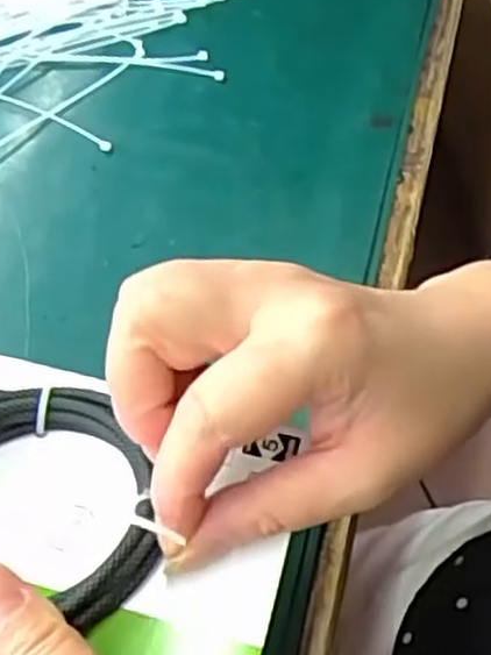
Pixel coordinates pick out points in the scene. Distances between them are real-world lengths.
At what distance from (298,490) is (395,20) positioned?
31.7 centimetres

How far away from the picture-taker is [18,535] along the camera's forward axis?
0.258m

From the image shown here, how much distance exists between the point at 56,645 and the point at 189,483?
0.165 ft

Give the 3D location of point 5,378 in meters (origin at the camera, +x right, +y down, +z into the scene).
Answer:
(-0.080, 0.017, 0.283)

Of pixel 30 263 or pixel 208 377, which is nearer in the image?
pixel 208 377

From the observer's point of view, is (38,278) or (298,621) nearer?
(298,621)

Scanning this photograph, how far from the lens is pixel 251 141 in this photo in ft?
1.353

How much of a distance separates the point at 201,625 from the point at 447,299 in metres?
0.124

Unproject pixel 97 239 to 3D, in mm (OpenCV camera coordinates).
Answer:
(-69, -41, 389)

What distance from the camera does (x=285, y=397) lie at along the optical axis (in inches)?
8.72

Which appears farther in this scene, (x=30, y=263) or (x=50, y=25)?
(x=50, y=25)

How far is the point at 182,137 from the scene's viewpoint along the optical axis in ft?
1.373

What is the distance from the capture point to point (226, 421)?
22.0 centimetres

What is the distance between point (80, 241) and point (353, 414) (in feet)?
0.642

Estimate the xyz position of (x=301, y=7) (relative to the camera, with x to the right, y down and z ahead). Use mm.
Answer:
(32, -183, 469)

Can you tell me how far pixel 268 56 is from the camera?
0.443 meters

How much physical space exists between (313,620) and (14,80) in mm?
305

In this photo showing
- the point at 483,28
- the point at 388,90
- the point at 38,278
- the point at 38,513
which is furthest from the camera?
the point at 483,28

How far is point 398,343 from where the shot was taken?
0.779 feet

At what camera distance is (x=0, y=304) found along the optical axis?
0.373 metres

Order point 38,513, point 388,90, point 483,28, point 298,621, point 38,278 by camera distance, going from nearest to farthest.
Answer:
point 38,513 → point 298,621 → point 38,278 → point 388,90 → point 483,28

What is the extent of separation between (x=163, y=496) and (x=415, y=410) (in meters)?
0.074

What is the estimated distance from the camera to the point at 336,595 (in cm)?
31.1
